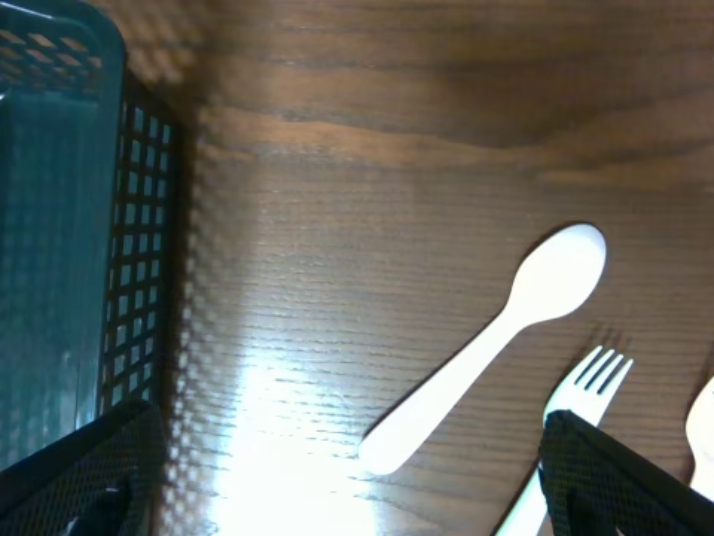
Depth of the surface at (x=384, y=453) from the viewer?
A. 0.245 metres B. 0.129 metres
A. 0.245 metres

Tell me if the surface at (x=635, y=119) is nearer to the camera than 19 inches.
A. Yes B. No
A. Yes

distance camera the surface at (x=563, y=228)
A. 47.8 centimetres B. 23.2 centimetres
B. 23.2 centimetres

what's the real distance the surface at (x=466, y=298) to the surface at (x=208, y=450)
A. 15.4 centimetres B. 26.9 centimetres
A. 15.4 centimetres

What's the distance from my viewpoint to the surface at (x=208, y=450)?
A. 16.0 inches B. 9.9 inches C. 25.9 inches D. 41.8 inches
B. 9.9 inches

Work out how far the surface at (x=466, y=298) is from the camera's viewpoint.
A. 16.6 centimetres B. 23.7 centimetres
B. 23.7 centimetres

